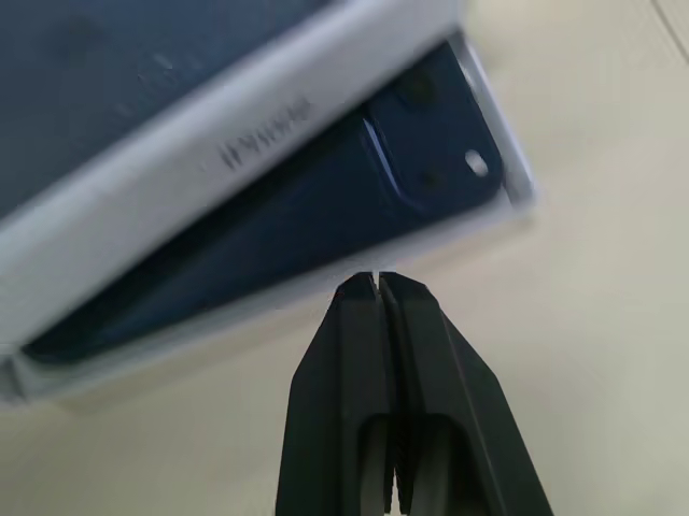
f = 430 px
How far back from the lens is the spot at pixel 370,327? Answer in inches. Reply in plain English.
Seen from the camera, the spot at pixel 370,327 lies at a depth of 2.7 in.
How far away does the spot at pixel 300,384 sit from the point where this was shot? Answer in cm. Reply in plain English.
Relative to the camera, the spot at pixel 300,384 sits at a depth of 6.5 cm.
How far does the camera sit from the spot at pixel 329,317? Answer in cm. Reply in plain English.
The spot at pixel 329,317 sits 7.5 cm from the camera.
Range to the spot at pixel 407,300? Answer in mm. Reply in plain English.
Relative to the camera, the spot at pixel 407,300 sits at a depth of 76 mm.
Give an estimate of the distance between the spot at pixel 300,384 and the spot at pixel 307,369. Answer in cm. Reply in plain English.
Taking depth into account, the spot at pixel 300,384 and the spot at pixel 307,369 are 0.3 cm apart.
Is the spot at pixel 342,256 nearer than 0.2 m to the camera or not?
Yes.
